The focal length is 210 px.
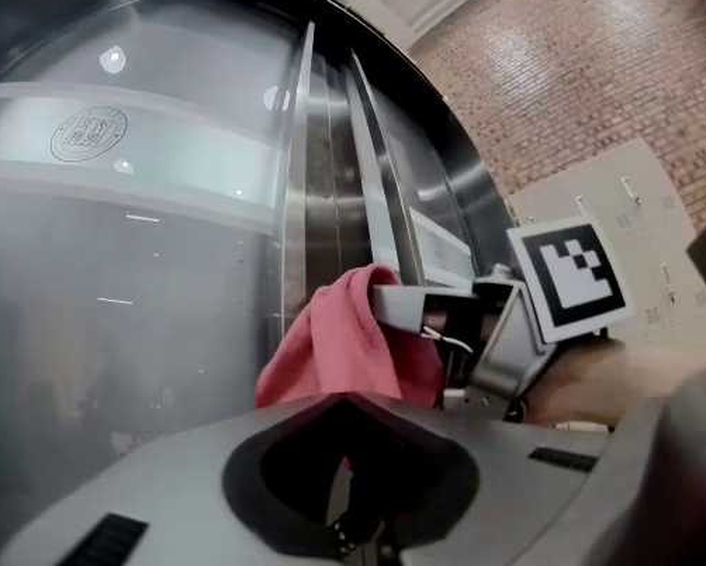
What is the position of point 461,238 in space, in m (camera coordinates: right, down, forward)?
(0.507, -0.207, 0.936)

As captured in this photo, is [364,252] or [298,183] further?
[364,252]

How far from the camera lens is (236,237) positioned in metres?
0.27

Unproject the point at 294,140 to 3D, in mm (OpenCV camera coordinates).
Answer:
(-80, -207, 266)

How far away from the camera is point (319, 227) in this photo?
0.36 m

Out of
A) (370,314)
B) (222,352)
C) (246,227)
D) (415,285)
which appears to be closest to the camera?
(370,314)

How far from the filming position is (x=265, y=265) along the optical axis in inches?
11.08

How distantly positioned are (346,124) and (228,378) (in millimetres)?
688

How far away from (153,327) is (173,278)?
0.06 m

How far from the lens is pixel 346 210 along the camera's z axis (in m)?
0.42

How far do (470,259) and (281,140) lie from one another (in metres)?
0.89

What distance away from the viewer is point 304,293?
206 millimetres

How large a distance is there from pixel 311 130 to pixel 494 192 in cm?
98.8

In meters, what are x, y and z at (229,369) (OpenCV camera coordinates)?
(-0.143, 0.102, 0.212)

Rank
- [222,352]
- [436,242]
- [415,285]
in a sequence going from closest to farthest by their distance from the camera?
[222,352]
[415,285]
[436,242]

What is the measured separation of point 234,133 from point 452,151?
4.256ft

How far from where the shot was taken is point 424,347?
0.525ft

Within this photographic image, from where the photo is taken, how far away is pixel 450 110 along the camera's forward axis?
46.80 inches

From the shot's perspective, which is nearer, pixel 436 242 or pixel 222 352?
pixel 222 352

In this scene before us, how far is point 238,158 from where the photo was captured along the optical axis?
0.30m

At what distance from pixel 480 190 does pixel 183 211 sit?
1265 mm

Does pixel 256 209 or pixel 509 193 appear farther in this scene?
pixel 509 193

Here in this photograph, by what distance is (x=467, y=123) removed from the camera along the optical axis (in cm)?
165.4
